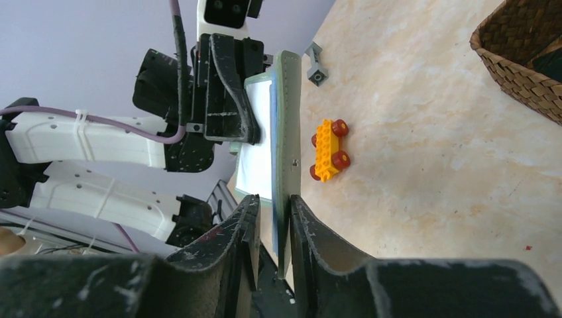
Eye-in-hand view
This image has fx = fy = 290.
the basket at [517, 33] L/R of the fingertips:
right
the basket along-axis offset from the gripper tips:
17.6 cm
